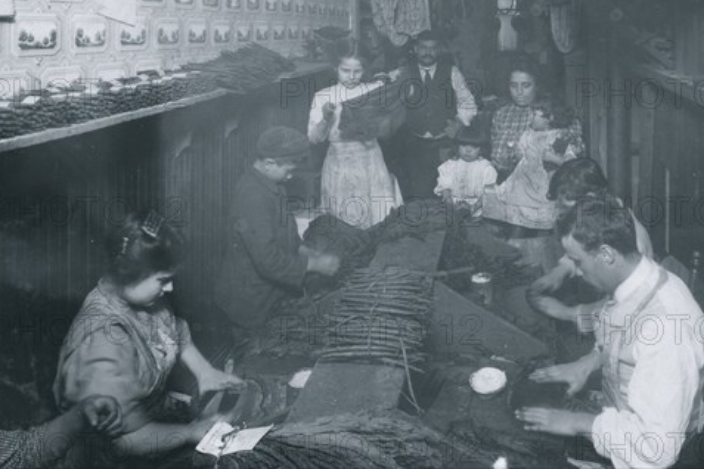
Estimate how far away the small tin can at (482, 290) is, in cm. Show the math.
Edges: (482, 271), (484, 305)
Real span ≈ 26.3 cm
Span in pixels = sqrt((484 - 482)^2 + (305 - 271)^2) = 34 px
Focal length ≈ 670 px
Distance from the camera = focal length * real span / span in pixels = 670 * 26.3 / 34 = 518.3 cm
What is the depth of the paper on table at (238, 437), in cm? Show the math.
Edges: (195, 450), (273, 425)
Real span ≈ 38.9 cm
Span in pixels = sqrt((273 - 195)^2 + (450 - 425)^2) = 82 px
Distance from the camera = focal length * real span / span in pixels = 670 * 38.9 / 82 = 317.8 cm
